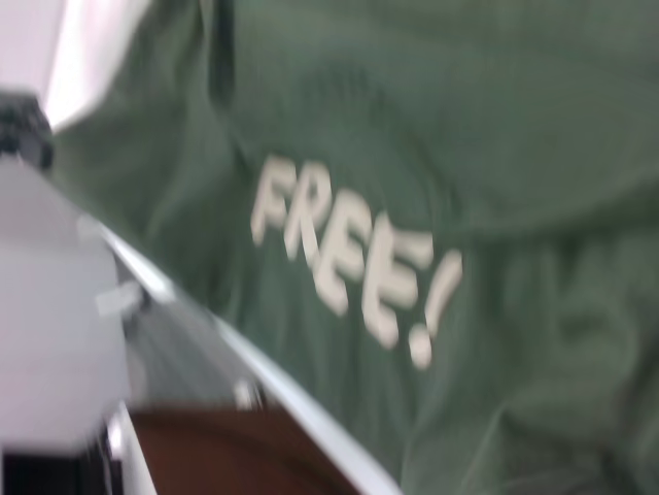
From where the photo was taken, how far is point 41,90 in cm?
79.0
